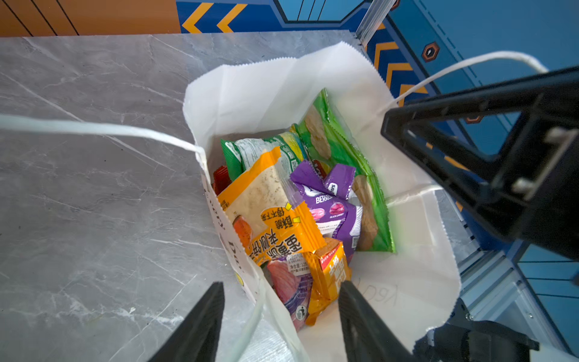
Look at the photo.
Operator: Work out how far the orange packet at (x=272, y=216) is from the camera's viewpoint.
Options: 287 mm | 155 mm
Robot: 155 mm
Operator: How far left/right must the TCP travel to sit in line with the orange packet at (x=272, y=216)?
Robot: 6 mm to the left.
